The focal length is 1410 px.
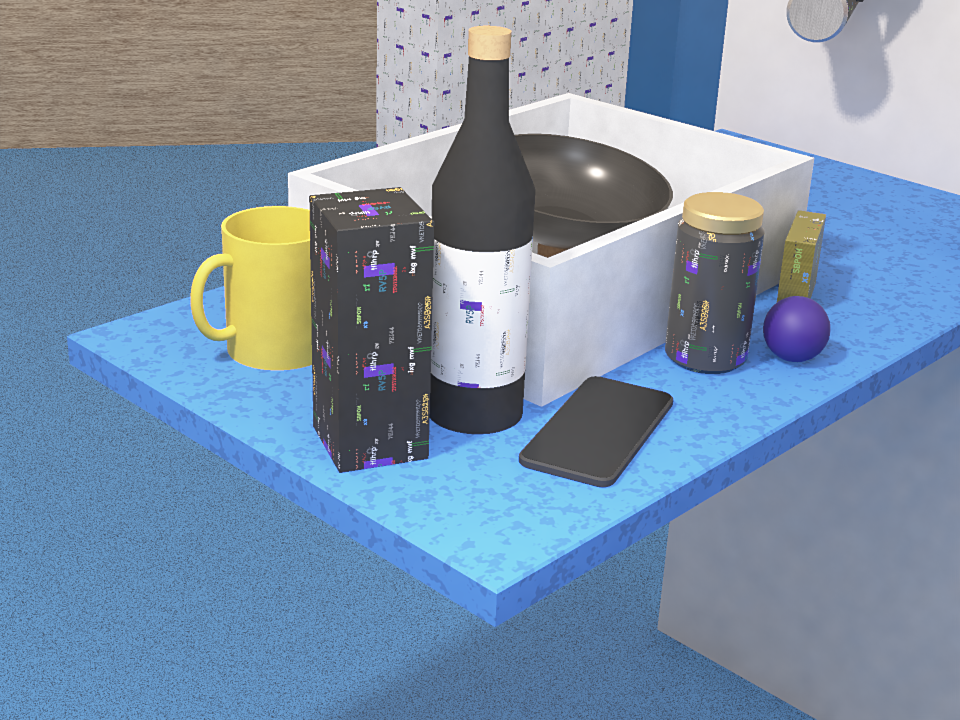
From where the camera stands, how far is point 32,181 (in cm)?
396.1

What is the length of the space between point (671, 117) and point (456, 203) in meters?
2.396

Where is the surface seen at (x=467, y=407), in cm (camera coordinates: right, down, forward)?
(-1.0, 3.6, 107.0)

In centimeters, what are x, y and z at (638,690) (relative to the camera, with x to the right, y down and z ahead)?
(23.3, 48.6, 207.0)

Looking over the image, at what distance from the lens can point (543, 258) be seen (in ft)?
3.568

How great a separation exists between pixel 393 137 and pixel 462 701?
1.028 meters

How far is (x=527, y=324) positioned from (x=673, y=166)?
1.431ft

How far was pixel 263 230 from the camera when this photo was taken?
1.198 m

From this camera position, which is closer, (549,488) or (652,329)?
(549,488)

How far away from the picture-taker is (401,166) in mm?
1336

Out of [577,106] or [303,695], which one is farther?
[303,695]

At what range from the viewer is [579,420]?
108.9 cm

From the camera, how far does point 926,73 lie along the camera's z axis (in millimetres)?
1618

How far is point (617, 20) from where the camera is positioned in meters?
2.704

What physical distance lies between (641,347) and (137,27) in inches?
129.01

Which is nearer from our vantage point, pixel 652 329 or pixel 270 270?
pixel 270 270

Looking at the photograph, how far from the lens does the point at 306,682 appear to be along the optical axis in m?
2.059

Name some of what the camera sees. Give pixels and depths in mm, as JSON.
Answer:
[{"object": "bowl", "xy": [588, 188], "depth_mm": 1391}, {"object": "mug", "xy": [262, 288], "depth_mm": 1132}]
